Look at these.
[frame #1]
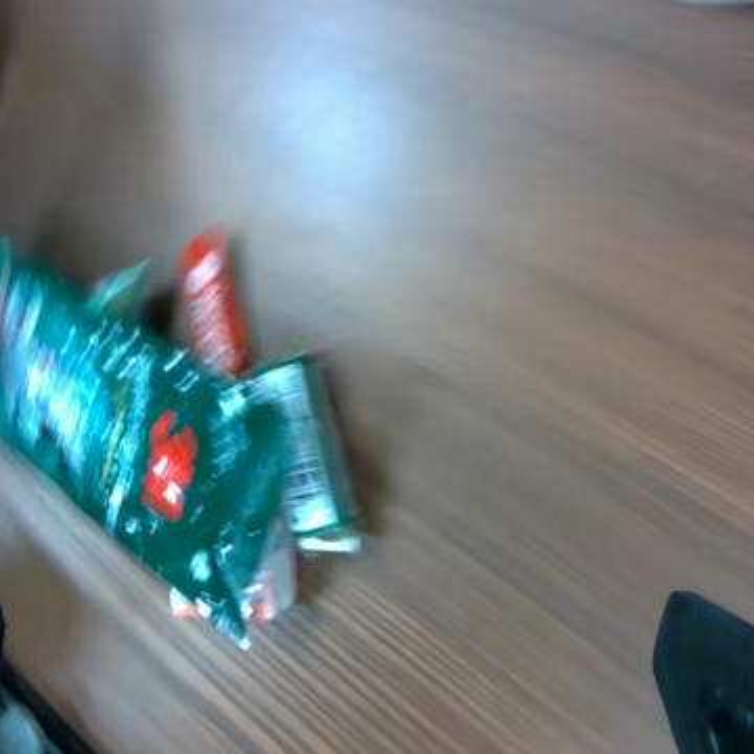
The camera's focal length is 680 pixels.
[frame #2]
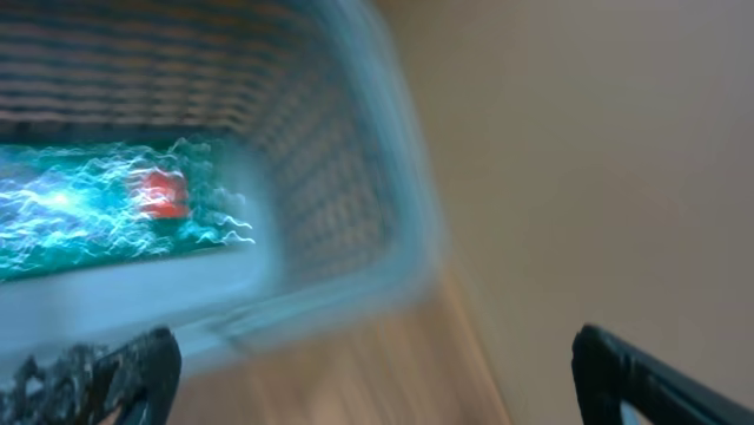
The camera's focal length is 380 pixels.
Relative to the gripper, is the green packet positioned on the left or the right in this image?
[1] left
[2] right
[1] left
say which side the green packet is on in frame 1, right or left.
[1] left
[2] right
[1] left
